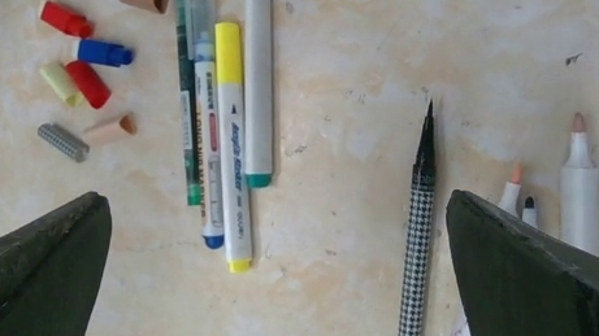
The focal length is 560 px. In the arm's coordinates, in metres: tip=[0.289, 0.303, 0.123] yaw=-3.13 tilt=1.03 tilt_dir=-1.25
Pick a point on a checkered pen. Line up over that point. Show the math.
Checkered pen: at (416, 253)
Where the gripper would land: (394, 194)
Error right in the picture: about 0.011 m
Error up in the picture: about -0.024 m
Picture right, in the arm's axes = (cos(yaw), sin(yaw)) = (cos(-3.13), sin(-3.13)) = (-1.000, -0.012)
Picture up, in the arm's axes = (-sin(yaw), cos(yaw)) = (0.012, -1.000)
Move = error right * picture right + error up * picture up = 0.011 * (-1.000, -0.012) + (-0.024) * (0.012, -1.000) = (-0.011, 0.024) m
New position = tip + move = (0.289, 0.303) + (-0.011, 0.024) = (0.278, 0.327) m
Distance to move = sqrt((-0.011)^2 + 0.024^2) = 0.026 m
Lined up already (within 0.02 m)? 0.026 >= 0.02, so no
